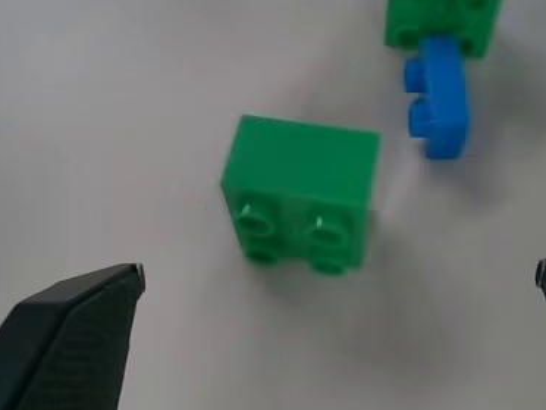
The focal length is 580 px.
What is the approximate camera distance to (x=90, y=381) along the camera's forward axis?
0.256 feet

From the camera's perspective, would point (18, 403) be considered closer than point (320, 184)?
Yes

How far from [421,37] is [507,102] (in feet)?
0.104

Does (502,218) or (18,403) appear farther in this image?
(502,218)

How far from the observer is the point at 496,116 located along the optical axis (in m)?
0.168

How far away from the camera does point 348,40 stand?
0.627 feet

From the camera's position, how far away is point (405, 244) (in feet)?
0.499

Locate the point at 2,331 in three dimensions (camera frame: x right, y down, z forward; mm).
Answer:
(-33, 15, 72)

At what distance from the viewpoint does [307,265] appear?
0.503 ft

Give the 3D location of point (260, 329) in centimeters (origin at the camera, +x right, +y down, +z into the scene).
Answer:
(-0.3, 3.1, 14.6)

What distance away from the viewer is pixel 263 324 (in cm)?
14.6

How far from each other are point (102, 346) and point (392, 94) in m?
0.124

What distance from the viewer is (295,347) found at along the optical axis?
0.142 m

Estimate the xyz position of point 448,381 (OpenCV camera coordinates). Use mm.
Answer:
(41, 41, 132)

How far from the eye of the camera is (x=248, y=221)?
5.51 inches

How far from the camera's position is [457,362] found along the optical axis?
5.26 inches

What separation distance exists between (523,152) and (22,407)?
0.471ft

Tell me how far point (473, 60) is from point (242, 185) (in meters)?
0.094

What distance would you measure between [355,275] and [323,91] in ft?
0.205

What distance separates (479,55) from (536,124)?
2.9cm
